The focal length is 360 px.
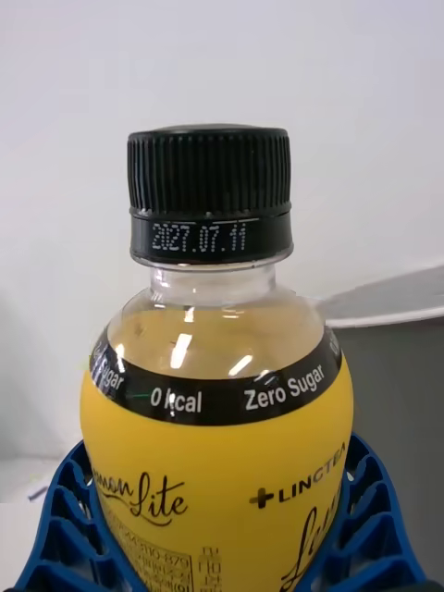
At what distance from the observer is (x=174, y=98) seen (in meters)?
0.419

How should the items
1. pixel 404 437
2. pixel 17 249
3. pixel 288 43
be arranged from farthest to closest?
1. pixel 17 249
2. pixel 288 43
3. pixel 404 437

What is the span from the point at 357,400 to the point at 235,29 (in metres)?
0.379

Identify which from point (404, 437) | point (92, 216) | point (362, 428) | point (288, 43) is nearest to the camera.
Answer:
point (404, 437)

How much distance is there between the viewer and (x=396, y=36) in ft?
1.052

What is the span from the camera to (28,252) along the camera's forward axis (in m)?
0.614

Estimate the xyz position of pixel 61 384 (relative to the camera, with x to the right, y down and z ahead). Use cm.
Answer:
(-30.0, 16.5, 68.0)

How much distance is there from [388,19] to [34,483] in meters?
0.811

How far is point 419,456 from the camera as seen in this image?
0.723ft

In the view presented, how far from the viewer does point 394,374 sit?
0.212m

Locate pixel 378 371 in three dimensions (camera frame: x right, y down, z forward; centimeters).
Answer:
(9.6, 4.5, 21.9)

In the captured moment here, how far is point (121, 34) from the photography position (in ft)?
1.384

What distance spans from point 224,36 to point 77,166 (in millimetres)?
261

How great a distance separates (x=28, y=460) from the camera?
74.6cm

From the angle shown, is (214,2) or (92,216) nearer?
(214,2)

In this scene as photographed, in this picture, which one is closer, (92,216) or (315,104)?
(315,104)

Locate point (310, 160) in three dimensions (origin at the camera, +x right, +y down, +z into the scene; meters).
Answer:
(0.094, -0.143, 0.378)

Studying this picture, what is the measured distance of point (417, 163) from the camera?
0.337 metres

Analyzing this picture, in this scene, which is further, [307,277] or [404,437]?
[307,277]

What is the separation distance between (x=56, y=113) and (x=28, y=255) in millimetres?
244

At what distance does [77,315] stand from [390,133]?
515 mm

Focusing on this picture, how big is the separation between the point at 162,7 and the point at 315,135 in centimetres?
22.4

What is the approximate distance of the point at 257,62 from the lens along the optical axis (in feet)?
1.223
